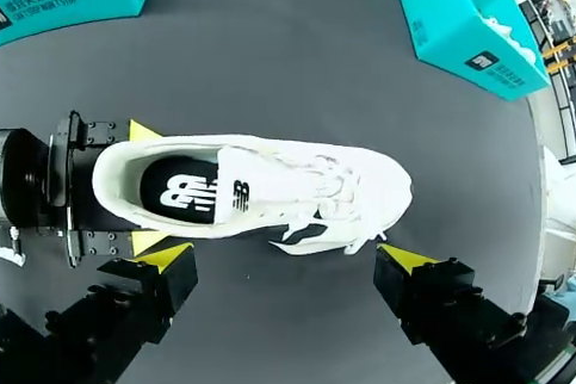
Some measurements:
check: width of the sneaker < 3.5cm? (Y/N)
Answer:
N
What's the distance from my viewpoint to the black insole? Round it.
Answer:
around 20cm
